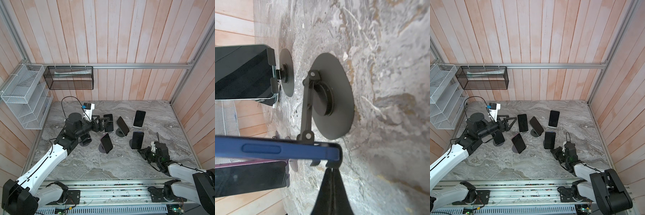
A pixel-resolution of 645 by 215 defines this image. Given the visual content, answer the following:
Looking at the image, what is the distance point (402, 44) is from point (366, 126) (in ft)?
0.175

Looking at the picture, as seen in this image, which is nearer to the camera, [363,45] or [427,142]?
[427,142]

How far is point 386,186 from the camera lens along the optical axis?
0.267 feet

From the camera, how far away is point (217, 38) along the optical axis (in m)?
0.510

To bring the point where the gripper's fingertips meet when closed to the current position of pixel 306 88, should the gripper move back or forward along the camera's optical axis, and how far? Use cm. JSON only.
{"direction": "forward", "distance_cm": 3.0}

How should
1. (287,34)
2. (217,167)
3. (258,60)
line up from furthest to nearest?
(217,167), (287,34), (258,60)

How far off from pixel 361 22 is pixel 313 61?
7.1cm

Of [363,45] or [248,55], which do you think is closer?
[363,45]

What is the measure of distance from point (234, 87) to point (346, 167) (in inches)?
7.42

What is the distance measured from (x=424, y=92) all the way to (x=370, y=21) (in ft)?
0.165

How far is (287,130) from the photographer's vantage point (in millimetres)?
301

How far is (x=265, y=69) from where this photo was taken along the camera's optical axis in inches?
6.98

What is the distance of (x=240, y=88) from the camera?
0.616ft

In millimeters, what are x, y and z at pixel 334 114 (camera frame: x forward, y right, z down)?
(120, 13, 7)

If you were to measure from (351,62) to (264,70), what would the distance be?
0.136 metres

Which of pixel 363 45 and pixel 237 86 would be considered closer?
pixel 363 45

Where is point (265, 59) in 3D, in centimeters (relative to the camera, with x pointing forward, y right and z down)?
(17.4, -7.9, -6.3)

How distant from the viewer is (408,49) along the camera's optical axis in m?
0.057

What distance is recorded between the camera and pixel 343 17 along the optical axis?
90 mm

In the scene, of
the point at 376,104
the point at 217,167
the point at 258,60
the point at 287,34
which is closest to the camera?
the point at 376,104

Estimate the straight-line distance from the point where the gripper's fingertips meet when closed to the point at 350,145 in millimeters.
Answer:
28

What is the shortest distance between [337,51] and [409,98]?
6.7 centimetres

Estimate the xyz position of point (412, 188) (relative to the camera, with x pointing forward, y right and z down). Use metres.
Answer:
(0.067, 0.052, 0.044)

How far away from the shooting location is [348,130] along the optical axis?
0.107 metres

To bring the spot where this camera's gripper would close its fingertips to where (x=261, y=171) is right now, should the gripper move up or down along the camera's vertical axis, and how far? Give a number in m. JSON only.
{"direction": "down", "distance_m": 0.066}

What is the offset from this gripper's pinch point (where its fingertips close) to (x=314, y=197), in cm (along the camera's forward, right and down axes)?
(11.8, -1.9, 9.7)

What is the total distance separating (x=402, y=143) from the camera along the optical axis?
0.221ft
